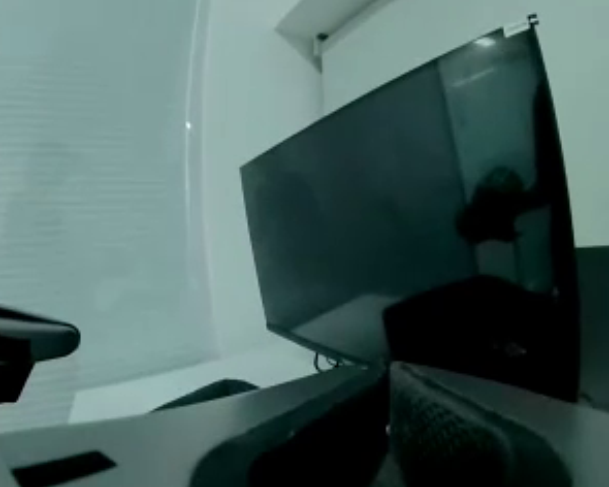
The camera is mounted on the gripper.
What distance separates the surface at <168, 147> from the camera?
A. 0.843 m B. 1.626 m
A. 0.843 m
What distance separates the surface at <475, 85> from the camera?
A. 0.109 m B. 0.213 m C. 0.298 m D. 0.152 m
B. 0.213 m
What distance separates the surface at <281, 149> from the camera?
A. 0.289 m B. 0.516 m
B. 0.516 m
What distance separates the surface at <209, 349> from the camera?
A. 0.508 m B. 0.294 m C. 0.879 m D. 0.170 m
C. 0.879 m
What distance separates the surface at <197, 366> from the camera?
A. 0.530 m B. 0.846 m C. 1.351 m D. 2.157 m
B. 0.846 m
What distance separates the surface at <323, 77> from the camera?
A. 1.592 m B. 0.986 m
B. 0.986 m
